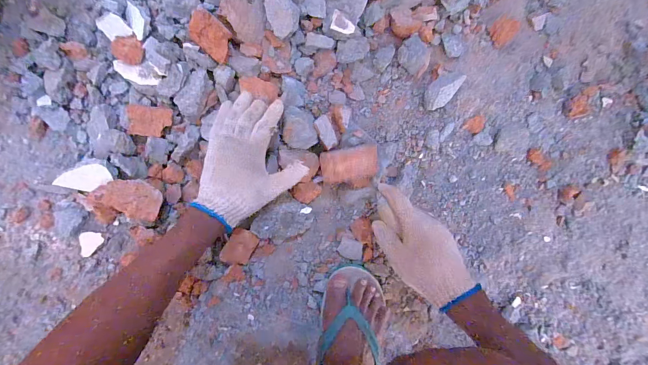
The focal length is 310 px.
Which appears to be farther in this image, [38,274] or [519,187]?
[519,187]

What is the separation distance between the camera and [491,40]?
1.821ft

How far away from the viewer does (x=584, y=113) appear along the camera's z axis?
57.9cm

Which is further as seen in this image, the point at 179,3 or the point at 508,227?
the point at 508,227

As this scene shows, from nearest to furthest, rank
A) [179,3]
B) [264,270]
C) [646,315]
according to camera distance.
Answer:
[179,3], [264,270], [646,315]

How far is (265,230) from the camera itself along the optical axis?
0.487 m

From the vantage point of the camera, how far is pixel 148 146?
1.468 feet

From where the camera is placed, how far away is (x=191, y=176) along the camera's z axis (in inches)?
18.49

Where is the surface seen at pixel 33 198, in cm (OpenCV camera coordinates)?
(-42.1, 2.4, 45.4)

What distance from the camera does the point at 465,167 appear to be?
582mm

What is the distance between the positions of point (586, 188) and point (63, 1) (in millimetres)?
914

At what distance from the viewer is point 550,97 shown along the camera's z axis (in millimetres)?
568

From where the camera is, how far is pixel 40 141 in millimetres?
447

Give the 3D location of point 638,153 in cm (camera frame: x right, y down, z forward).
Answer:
(59.0, -5.5, 58.9)

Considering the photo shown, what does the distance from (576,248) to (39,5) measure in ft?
3.185

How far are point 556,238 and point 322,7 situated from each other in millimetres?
587

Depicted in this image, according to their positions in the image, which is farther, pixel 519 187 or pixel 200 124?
pixel 519 187

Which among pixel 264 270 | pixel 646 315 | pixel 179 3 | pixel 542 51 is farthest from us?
pixel 646 315

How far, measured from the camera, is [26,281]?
0.454 meters

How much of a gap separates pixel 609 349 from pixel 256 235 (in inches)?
29.16

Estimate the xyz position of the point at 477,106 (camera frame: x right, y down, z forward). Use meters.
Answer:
(0.278, -0.138, 0.569)

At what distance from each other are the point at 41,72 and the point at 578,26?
87.5cm

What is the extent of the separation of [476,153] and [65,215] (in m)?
0.675
